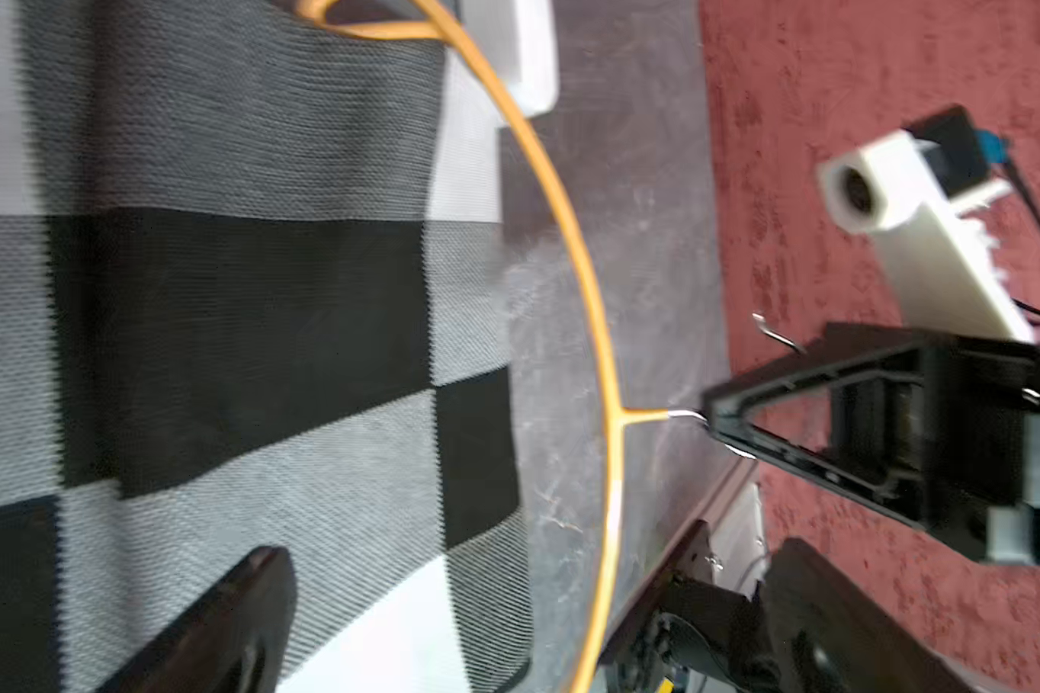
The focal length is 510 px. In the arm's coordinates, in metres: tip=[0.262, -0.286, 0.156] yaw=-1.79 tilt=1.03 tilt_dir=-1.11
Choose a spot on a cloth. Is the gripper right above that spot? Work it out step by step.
Cloth: at (155, 350)
Where the gripper would land: (224, 460)
Gap right in the image ≈ -0.022 m
Gap up in the image ≈ 0.035 m
Image right, in the arm's axes = (cos(yaw), sin(yaw)) = (cos(-1.79), sin(-1.79)) = (-0.217, -0.976)
Image up, in the arm's axes = (-sin(yaw), cos(yaw)) = (0.976, -0.217)
Move = gap right × image right + gap up × image up = -0.022 × (-0.217, -0.976) + 0.035 × (0.976, -0.217) = (0.039, 0.014) m
Target = tip + move = (0.262, -0.286) + (0.039, 0.014) = (0.301, -0.272) m
Distance to move = √(0.039² + 0.014²) = 0.041 m
Lined up (within 0.02 m)? 0.041 ≥ 0.02, so no
